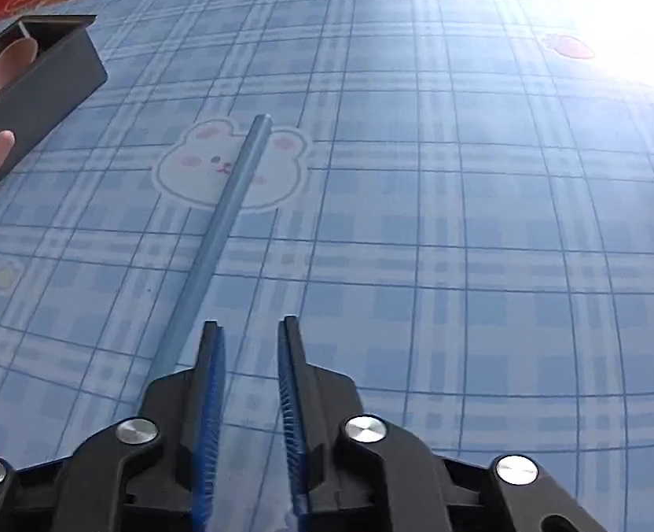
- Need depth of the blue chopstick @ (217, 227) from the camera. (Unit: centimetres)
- 17 centimetres.
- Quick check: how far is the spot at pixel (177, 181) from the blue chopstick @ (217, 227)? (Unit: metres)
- 0.03 metres.
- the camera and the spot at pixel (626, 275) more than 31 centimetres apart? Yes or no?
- No.
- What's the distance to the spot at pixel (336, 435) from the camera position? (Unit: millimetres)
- 83 millimetres.
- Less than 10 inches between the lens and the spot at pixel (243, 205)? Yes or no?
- Yes.
